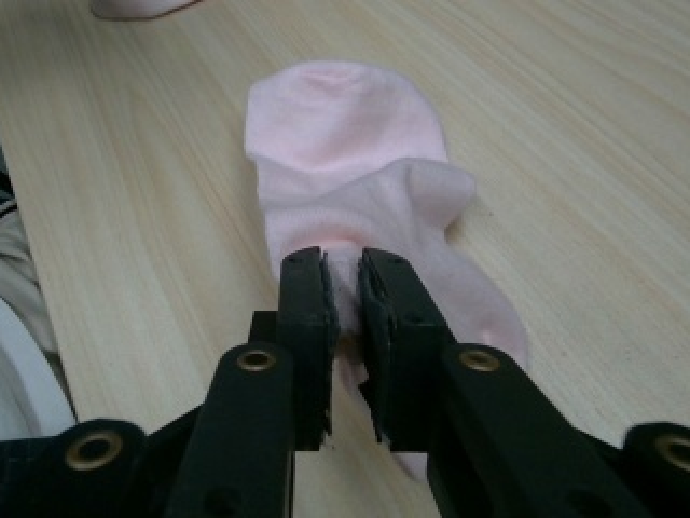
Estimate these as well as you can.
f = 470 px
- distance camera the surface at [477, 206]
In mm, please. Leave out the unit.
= 183
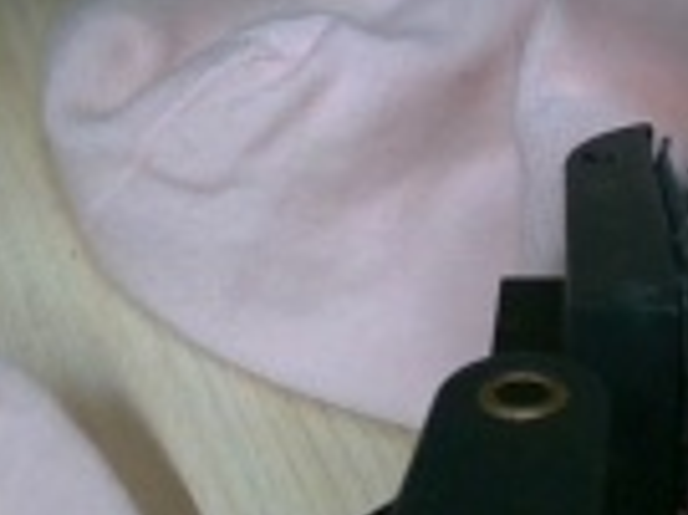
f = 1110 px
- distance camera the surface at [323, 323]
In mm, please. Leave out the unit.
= 144
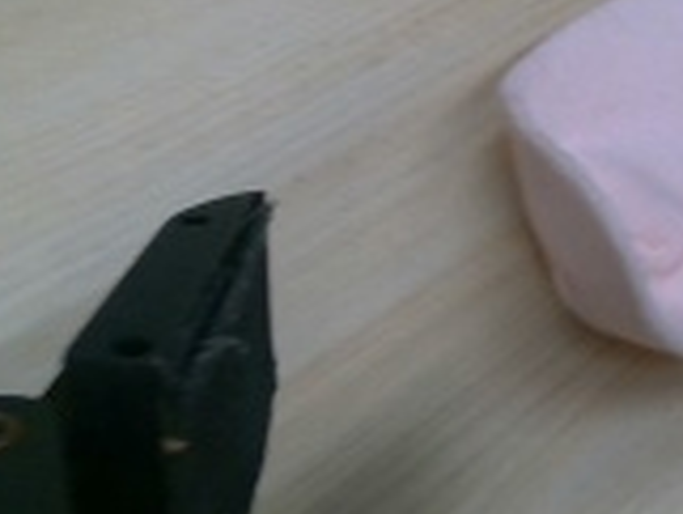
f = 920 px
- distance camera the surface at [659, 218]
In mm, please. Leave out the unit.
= 162
